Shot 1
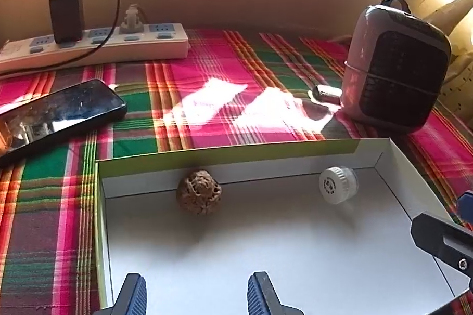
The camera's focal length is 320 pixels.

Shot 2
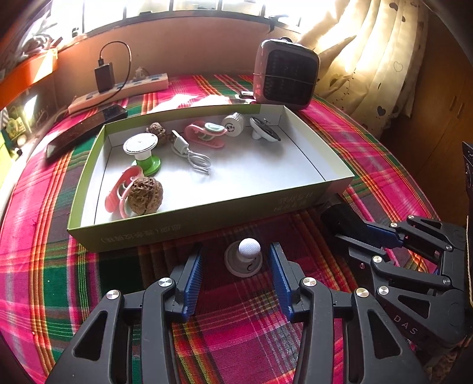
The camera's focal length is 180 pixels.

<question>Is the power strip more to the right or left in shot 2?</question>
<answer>left</answer>
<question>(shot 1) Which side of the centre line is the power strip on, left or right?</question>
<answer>left</answer>
